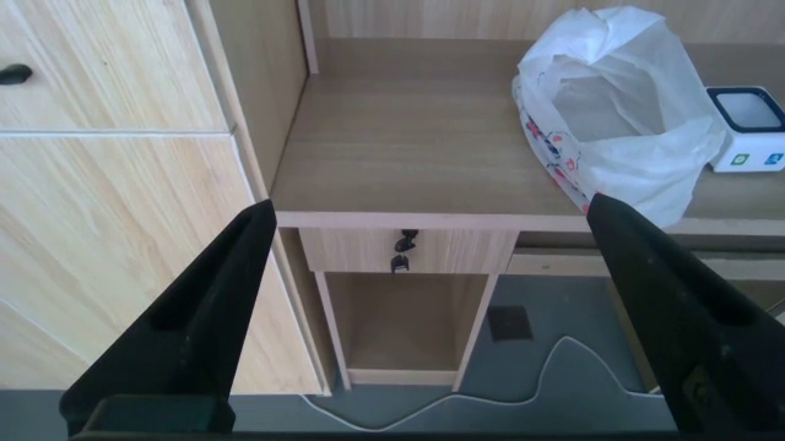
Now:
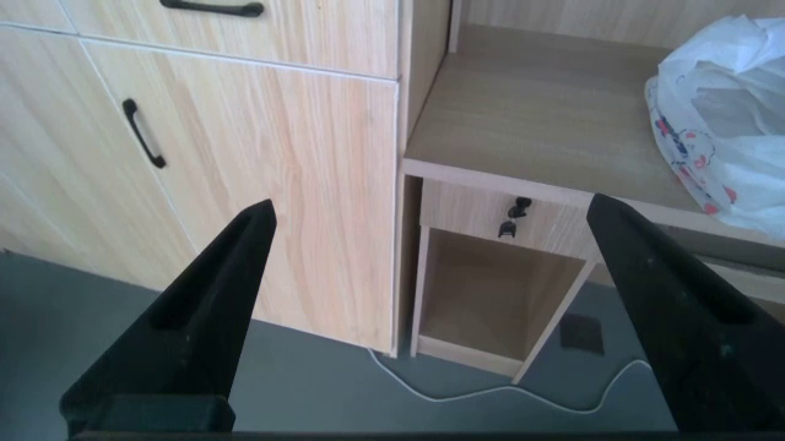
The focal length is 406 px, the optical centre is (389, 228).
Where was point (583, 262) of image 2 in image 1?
[486, 276]
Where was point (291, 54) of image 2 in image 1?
[90, 119]
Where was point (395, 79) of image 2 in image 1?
[227, 131]
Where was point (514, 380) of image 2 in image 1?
[454, 387]
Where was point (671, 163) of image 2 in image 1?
[546, 166]
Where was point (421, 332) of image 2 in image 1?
[349, 366]
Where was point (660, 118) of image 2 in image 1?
[529, 120]
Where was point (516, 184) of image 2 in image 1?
[397, 218]
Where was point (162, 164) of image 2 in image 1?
out of view
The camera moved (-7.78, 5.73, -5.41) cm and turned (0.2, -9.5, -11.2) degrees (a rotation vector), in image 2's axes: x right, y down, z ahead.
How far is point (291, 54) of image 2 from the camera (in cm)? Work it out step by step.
Match in image 1: (90, 119)
Lens distortion: small
Without the rotation = (90, 119) rotated by (-0.2, 9.5, 11.2) degrees = (206, 86)
Shift in x = 206 - 291 = -85 px
Pixels from centre = 206 - 389 = -183 px
Depth = (focal length * move right - pixels from centre * move ahead) / shift = (406 * (-7.78) - (-183) * (-5.41)) / (-85) = (-3158.68 - 990.03) / (-85) = -4148.71 / (-85) = 48.8 cm
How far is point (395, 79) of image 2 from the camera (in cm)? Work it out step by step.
Match in image 1: (227, 131)
Lens distortion: small
Without the rotation = (227, 131) rotated by (-0.2, 9.5, 11.2) degrees = (321, 115)
Shift in x = 321 - 395 = -74 px
Pixels from centre = 321 - 389 = -68 px
Depth = (focal length * move right - pixels from centre * move ahead) / shift = (406 * (-7.78) - (-68) * (-5.41)) / (-74) = (-3158.68 - 367.88) / (-74) = -3526.56 / (-74) = 47.7 cm
